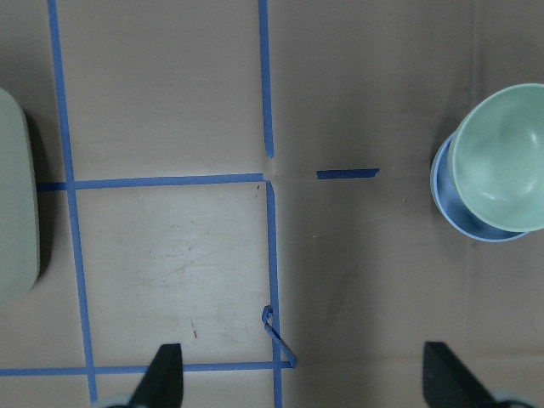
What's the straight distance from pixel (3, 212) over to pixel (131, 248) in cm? 14.7
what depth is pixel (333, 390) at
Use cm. 50.3
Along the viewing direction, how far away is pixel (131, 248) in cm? 47.9
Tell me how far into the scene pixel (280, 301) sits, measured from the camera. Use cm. 48.7
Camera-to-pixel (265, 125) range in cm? 45.9
